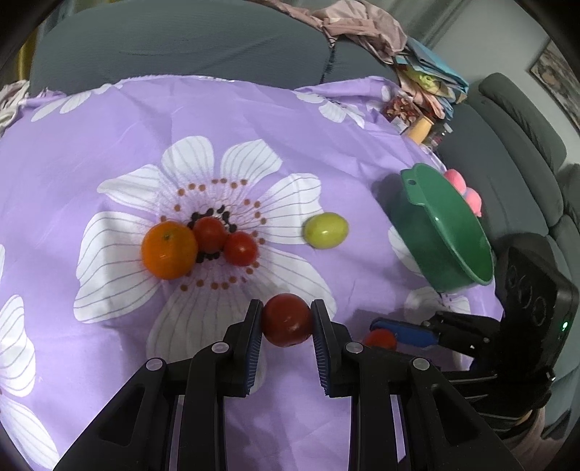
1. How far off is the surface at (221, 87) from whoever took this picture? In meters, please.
The surface at (221, 87) sits about 0.312 m away.
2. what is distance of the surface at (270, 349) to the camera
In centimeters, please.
The surface at (270, 349) sits about 15.5 cm away.
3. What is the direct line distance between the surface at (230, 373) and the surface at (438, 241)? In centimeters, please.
roughly 23.5 cm
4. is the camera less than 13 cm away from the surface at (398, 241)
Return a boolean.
False
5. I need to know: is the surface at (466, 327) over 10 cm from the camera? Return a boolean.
True
